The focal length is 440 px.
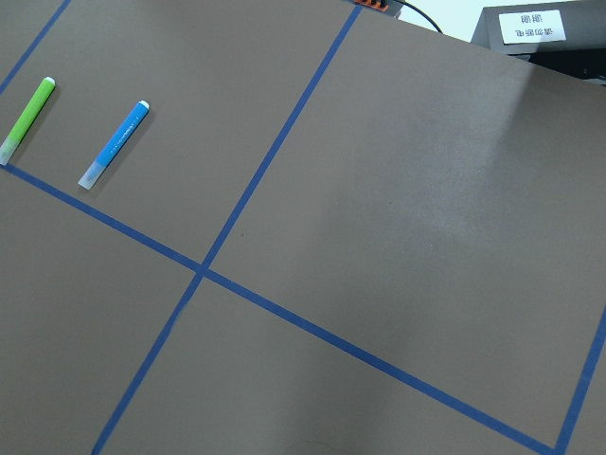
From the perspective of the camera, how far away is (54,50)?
0.612 m

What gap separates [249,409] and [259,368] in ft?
0.135

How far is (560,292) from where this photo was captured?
1.480 feet

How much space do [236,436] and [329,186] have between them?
0.941ft

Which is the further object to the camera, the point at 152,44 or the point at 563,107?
the point at 152,44

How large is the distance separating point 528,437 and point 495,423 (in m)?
0.032

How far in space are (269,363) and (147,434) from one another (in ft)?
0.478

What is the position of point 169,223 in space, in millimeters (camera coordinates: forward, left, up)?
(519, 158, 3)

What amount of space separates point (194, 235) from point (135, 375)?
165 mm

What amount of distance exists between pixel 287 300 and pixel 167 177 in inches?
8.40

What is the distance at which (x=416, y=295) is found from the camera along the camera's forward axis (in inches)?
18.34

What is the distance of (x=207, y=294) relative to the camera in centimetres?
49.0

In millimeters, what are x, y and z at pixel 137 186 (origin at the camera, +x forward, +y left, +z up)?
(537, 203, 49)

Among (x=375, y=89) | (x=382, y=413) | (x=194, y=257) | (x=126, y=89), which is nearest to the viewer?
(x=382, y=413)

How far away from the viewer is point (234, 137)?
1.780 ft

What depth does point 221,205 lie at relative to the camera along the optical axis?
1.702 ft

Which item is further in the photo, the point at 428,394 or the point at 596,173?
the point at 596,173

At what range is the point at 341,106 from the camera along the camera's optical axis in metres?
0.539

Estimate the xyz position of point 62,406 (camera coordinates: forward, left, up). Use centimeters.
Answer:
(47.1, 26.0, -19.5)

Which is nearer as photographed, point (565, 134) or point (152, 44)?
point (565, 134)

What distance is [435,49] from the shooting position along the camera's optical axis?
1.798 feet

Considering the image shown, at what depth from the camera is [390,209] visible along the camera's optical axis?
49.6 cm

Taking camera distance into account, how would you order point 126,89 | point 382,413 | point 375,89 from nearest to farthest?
point 382,413, point 375,89, point 126,89
